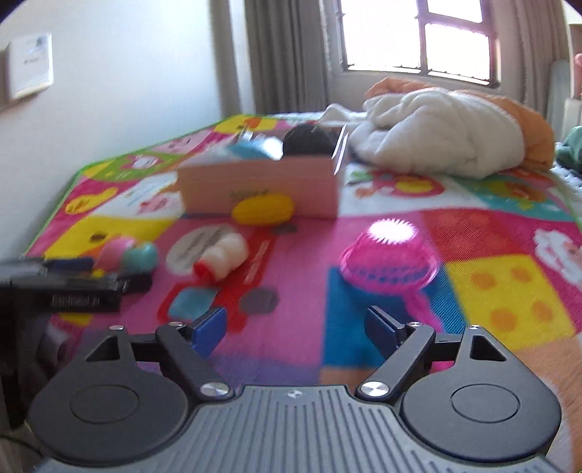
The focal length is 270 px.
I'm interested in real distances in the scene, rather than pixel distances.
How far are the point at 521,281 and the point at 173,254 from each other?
1.055ft

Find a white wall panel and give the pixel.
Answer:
(30, 65)

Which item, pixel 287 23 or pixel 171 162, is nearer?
pixel 171 162

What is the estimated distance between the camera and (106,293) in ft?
0.467

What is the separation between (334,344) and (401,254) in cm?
8.9

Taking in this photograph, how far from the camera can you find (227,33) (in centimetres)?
109.6

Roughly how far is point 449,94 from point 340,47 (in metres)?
1.840

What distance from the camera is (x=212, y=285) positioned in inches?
8.11

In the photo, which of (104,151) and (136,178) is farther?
(104,151)

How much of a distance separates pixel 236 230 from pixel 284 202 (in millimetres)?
59

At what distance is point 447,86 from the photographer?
66.04 inches

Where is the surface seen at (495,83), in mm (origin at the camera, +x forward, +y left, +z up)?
(1516, -1714, 1391)

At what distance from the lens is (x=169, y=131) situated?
912 millimetres

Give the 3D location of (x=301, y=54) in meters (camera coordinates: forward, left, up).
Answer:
(1.667, -0.042, 1.440)

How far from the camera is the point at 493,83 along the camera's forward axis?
1529 millimetres

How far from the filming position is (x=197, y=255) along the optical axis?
245 mm

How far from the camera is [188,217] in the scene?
32.7cm

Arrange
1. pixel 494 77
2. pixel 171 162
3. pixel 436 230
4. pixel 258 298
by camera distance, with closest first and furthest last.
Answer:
1. pixel 258 298
2. pixel 436 230
3. pixel 171 162
4. pixel 494 77
